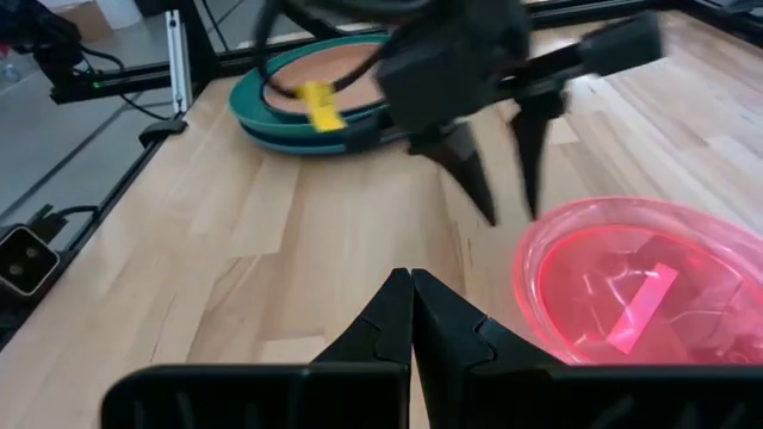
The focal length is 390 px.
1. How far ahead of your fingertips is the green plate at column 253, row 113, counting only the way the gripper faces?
33.7 centimeters.
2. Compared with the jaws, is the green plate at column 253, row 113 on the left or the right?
Left.
